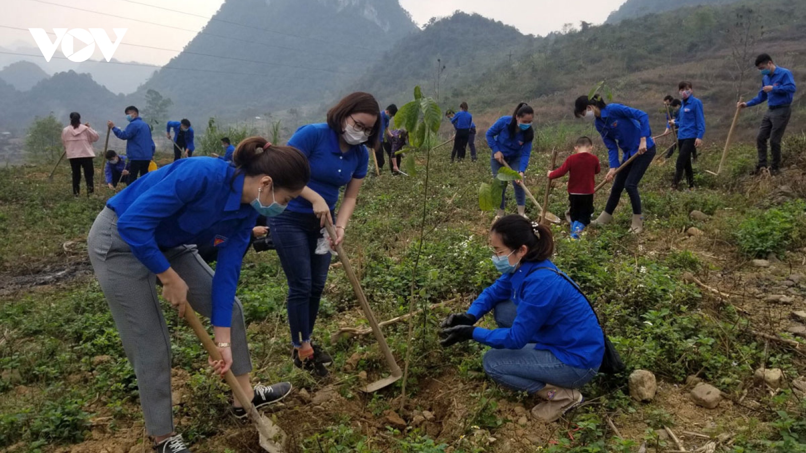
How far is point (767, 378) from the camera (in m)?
2.650
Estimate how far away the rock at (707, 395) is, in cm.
260.7
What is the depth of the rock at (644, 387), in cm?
265.6
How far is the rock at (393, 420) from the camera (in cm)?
267.0
